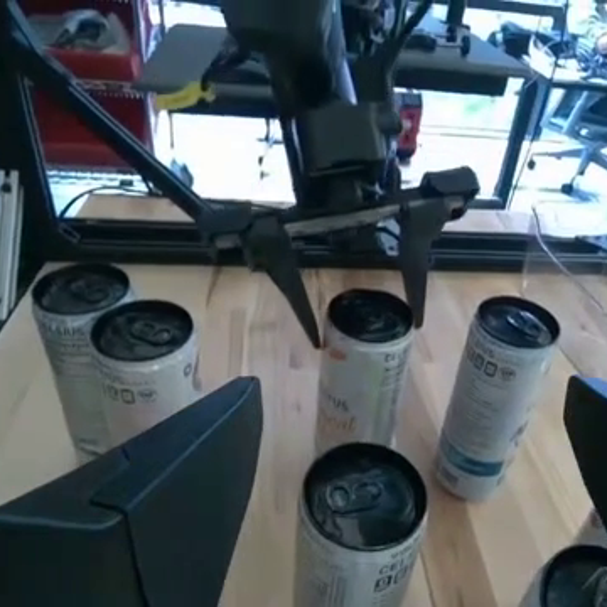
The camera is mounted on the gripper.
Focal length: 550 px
Between the soda can at pixel (x=368, y=314) and the black-topped can at pixel (x=144, y=338), which would min() with key set to pixel x return, the black-topped can at pixel (x=144, y=338) or the soda can at pixel (x=368, y=314)? The black-topped can
For an observer opposite the camera and looking at it, does the black-topped can at pixel (x=144, y=338) appear to the right of the soda can at pixel (x=368, y=314)? Yes
